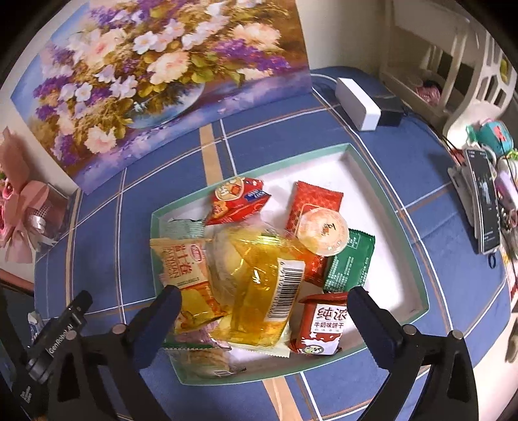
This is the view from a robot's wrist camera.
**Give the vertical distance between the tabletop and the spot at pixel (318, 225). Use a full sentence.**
Relative to the tabletop, the height of the spot at pixel (318, 225) is 5.1 centimetres.

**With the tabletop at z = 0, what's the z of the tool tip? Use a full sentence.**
To bring its tips level with the tabletop, the hand must descend 9.3 centimetres.

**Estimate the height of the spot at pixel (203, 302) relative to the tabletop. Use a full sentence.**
Relative to the tabletop, the height of the spot at pixel (203, 302) is 6.3 centimetres.

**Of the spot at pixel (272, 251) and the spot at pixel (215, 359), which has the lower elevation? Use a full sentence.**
The one that's lower is the spot at pixel (215, 359).

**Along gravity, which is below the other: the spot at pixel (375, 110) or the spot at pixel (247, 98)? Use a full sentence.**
The one that's lower is the spot at pixel (247, 98).

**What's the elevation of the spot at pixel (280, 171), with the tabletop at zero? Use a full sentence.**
The spot at pixel (280, 171) is 1.5 centimetres above the tabletop.

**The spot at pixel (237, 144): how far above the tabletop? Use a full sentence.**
Measured up from the tabletop, the spot at pixel (237, 144) is at 0.0 centimetres.

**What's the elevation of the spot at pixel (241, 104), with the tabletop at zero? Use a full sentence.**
Measured up from the tabletop, the spot at pixel (241, 104) is at 1.6 centimetres.

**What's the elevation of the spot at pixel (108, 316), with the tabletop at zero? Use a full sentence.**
Relative to the tabletop, the height of the spot at pixel (108, 316) is 0.0 centimetres.

